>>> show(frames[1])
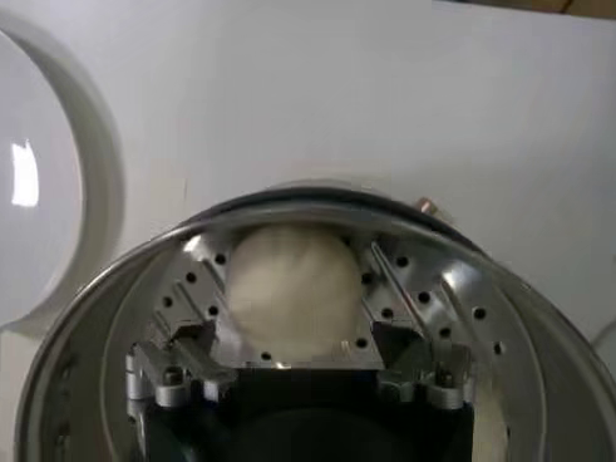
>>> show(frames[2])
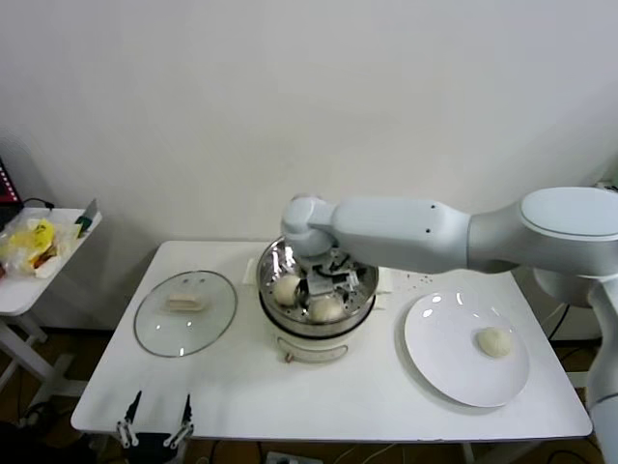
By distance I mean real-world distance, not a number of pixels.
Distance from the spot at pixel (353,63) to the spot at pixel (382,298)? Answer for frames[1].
216 millimetres
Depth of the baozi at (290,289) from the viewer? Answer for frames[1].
233 millimetres
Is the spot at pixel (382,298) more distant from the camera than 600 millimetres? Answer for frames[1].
No
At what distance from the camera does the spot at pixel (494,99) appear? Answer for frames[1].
361 millimetres
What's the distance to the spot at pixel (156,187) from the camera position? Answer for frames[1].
388 millimetres
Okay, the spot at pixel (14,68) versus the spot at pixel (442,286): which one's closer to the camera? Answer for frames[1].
The spot at pixel (442,286)
